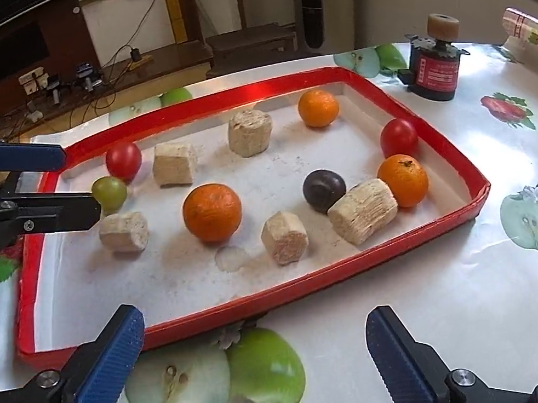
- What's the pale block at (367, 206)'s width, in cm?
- roughly 2.8 centimetres
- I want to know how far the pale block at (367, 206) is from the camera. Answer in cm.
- I'd estimate 18.4 centimetres.
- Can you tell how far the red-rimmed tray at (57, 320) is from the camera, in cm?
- Depth: 18.4 centimetres.
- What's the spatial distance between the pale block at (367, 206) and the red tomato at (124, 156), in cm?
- That's roughly 18.7 centimetres.
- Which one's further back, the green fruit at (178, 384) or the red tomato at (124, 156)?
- The red tomato is further away.
